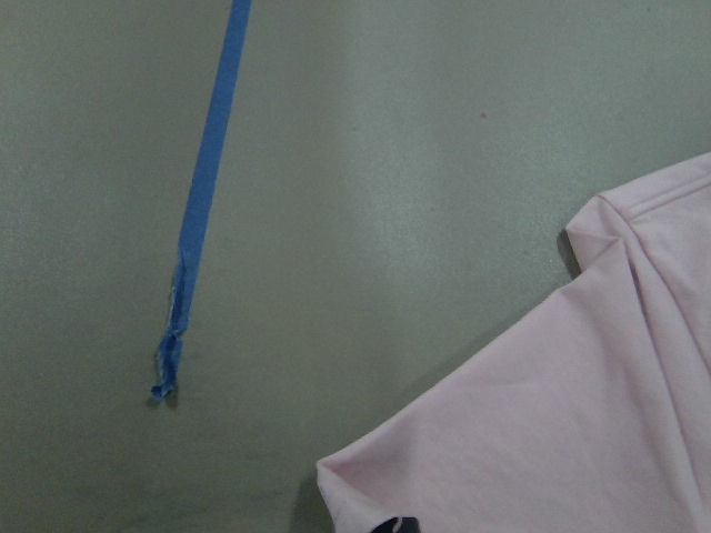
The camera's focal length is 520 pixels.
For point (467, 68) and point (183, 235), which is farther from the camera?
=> Point (467, 68) is more distant.
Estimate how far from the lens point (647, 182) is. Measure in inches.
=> I'd estimate 9.1in.
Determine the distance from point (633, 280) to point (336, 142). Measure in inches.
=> It comes to 5.5in.
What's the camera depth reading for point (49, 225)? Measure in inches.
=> Looks like 8.1in.
